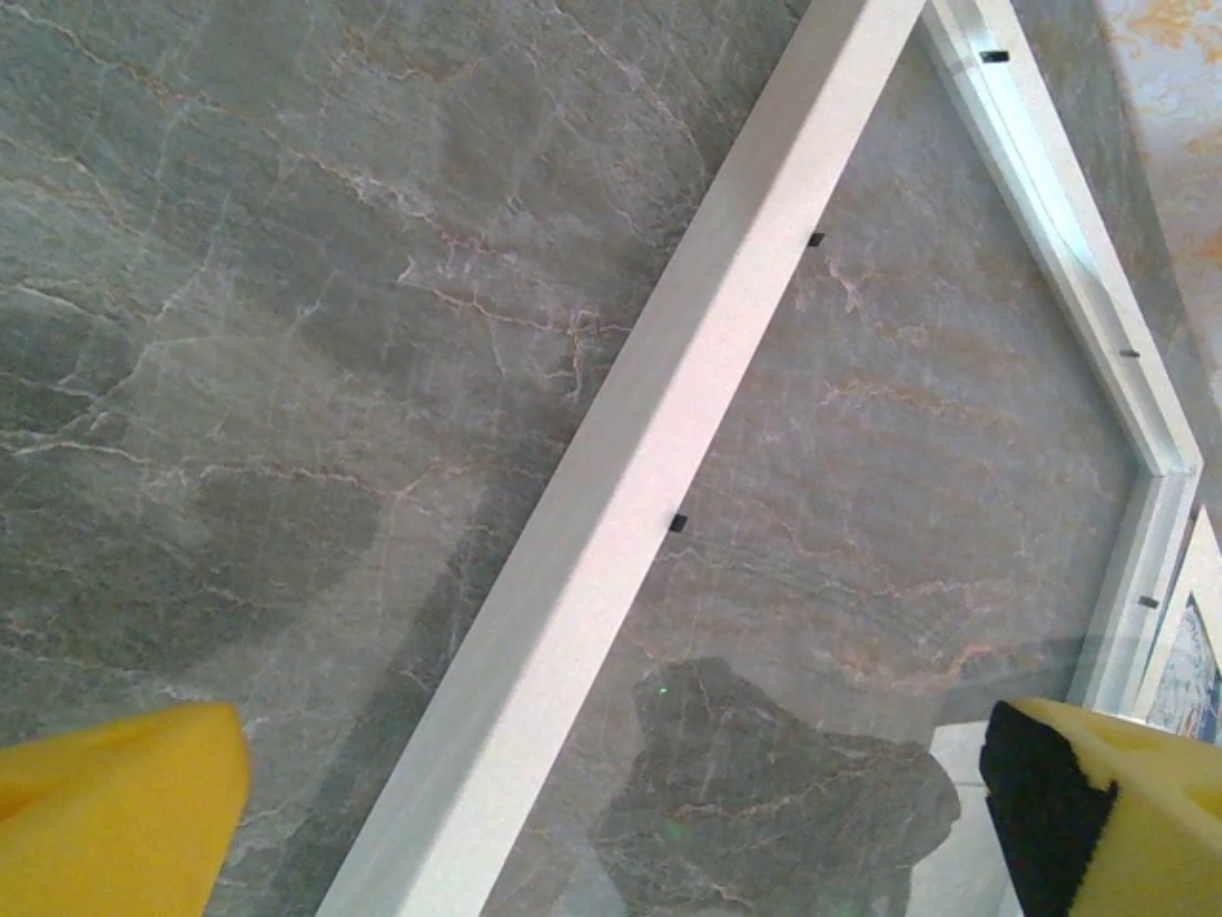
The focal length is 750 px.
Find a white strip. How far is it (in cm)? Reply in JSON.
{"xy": [451, 810], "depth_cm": 14.3}
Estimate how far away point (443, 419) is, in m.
0.161
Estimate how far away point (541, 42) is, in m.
0.167
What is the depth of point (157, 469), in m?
0.129
